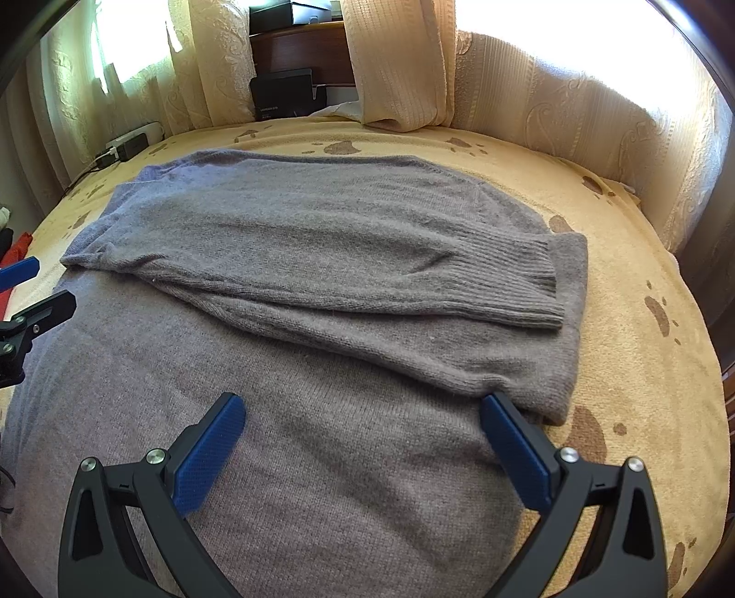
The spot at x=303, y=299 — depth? 5.0in
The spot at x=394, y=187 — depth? 8.0in
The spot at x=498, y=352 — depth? 4.2in
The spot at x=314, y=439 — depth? 3.8in
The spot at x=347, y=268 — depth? 5.6in
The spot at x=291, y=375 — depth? 4.4in
